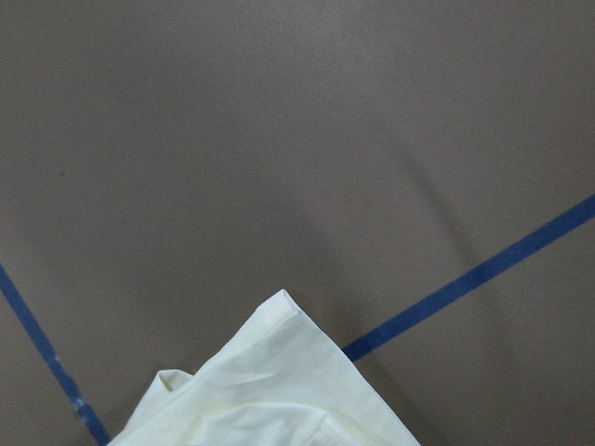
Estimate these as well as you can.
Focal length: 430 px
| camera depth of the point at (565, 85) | 8.9 inches. |
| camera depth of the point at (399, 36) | 9.4 inches. |
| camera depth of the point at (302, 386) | 9.5 inches. |
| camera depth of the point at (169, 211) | 10.2 inches. |
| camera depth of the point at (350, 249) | 9.6 inches. |
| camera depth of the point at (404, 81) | 9.4 inches. |
